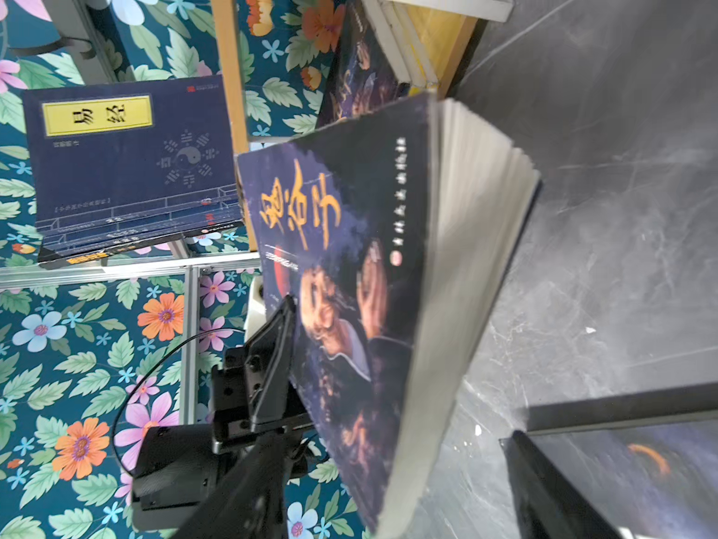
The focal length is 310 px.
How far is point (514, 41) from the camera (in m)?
0.238
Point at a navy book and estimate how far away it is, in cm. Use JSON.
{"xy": [128, 145], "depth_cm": 31.0}
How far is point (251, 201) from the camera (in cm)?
23.7
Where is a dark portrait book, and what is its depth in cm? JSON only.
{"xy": [387, 204], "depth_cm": 10.5}
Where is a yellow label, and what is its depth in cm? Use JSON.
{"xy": [109, 114], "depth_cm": 31.2}
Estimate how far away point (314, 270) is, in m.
0.164
